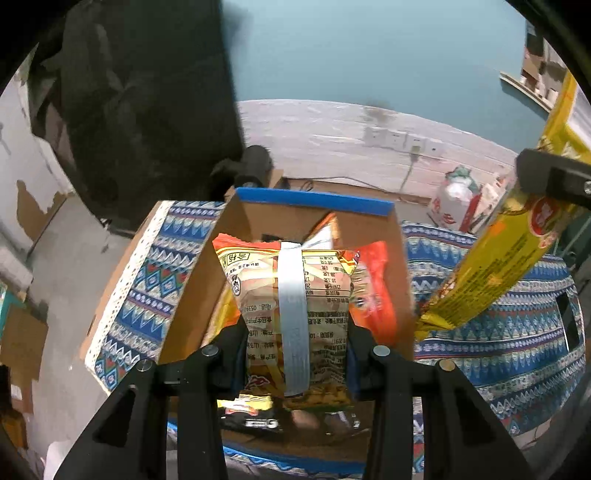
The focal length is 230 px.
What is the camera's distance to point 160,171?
1.627 ft

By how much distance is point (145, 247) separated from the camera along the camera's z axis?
38.3cm

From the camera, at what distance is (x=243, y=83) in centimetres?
67.7

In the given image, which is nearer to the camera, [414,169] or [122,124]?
[122,124]

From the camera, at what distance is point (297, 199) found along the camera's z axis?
11.94 inches

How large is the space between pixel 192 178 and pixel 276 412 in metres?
0.663

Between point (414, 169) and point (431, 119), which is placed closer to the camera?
point (431, 119)

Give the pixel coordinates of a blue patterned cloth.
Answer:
[499,332]

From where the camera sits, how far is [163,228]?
1.348ft

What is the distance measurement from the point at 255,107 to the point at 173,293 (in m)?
0.760

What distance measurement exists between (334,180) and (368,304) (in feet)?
2.740

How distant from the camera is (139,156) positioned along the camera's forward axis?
435mm

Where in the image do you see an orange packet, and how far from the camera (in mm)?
[373,292], 251 mm

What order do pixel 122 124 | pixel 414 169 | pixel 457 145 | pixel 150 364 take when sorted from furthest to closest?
pixel 414 169 > pixel 457 145 > pixel 122 124 > pixel 150 364

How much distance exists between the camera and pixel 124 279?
0.337 m

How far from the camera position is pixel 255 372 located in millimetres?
83

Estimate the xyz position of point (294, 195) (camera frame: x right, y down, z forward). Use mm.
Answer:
(1, -71, 300)

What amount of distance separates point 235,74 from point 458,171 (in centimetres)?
93.1

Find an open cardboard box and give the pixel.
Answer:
[314,203]

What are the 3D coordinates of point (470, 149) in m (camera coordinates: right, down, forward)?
(0.725, -0.410, 0.656)
